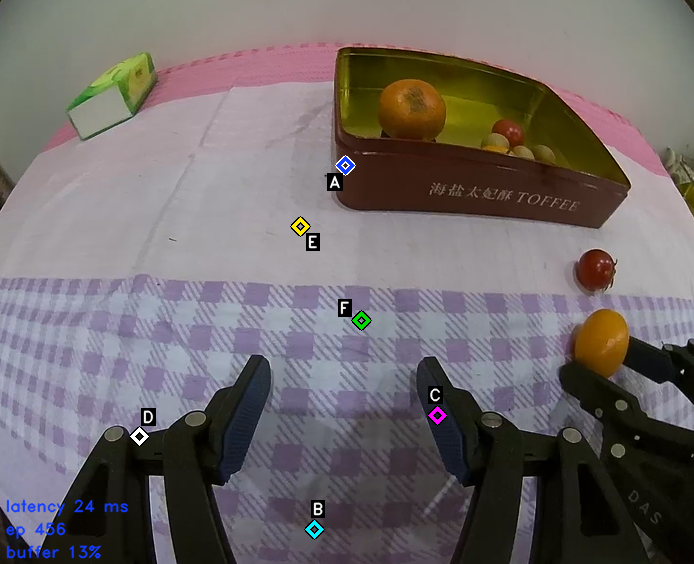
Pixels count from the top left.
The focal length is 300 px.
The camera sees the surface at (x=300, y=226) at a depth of 16.8 cm.
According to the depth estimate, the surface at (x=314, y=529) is 9.4 cm from the camera.
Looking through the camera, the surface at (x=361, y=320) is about 14.1 cm away.
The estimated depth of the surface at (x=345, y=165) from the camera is 15.0 cm.
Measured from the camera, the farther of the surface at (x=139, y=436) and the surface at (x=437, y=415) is the surface at (x=437, y=415).
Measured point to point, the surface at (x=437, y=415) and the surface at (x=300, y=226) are 12.4 cm apart.
